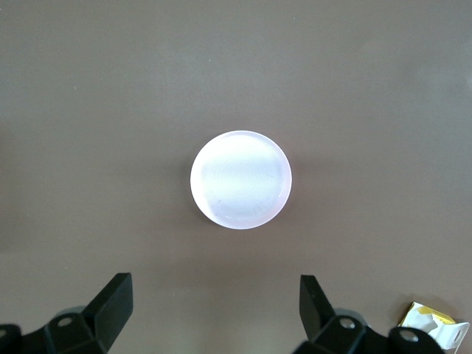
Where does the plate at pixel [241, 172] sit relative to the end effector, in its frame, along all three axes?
Travel 21 mm right, 26 mm up and 377 mm forward.
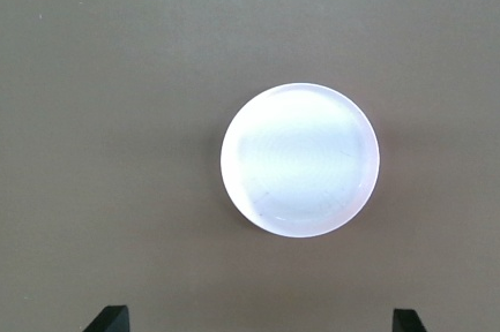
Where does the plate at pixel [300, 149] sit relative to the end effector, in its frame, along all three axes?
Travel 21 mm right, 26 mm up and 376 mm forward.
